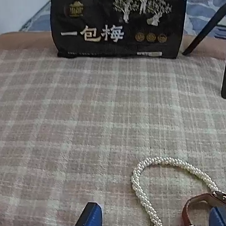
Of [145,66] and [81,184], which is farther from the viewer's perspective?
[145,66]

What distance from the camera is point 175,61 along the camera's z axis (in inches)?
16.80

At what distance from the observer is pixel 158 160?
270mm

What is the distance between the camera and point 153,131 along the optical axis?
30.6 cm

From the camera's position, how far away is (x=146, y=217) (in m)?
0.225

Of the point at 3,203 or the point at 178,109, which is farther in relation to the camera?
the point at 178,109

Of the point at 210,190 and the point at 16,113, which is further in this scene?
the point at 16,113

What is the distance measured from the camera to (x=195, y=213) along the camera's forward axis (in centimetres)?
22.4

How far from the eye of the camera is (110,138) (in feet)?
0.982

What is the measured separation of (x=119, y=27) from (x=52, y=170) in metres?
0.264

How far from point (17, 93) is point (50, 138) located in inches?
4.89

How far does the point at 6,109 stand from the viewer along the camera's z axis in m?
0.343

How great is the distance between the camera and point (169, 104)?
0.343 meters

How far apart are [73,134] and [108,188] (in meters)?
0.091

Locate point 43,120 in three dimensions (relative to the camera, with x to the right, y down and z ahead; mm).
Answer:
(-97, 9, 322)

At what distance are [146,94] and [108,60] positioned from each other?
11.3 cm

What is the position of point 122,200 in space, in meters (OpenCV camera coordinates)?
(0.009, 0.093, 0.239)

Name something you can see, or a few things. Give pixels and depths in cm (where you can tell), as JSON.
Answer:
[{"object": "black snack bag", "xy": [118, 19], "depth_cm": 39.1}, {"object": "twisted pearl necklace", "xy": [145, 198]}, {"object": "red-brown leather watch", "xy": [192, 219], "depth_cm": 21.9}, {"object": "checked blanket", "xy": [38, 137], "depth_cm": 30.1}]
